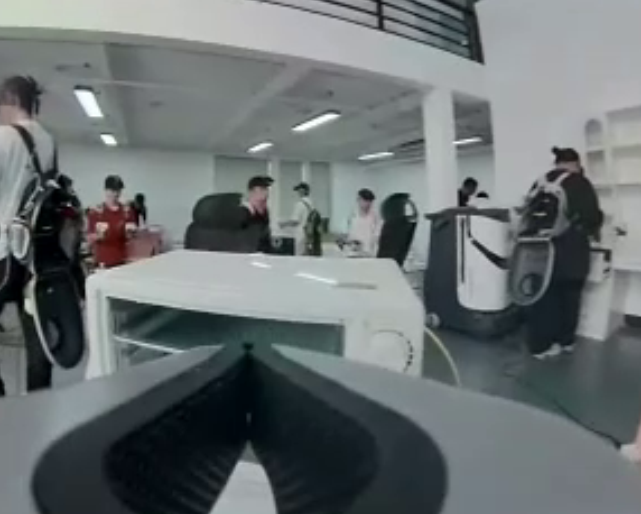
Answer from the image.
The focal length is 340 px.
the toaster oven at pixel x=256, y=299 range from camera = 0.39 metres
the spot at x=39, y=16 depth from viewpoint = 1.51 metres
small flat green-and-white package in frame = no
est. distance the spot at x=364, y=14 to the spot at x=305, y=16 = 0.99 metres
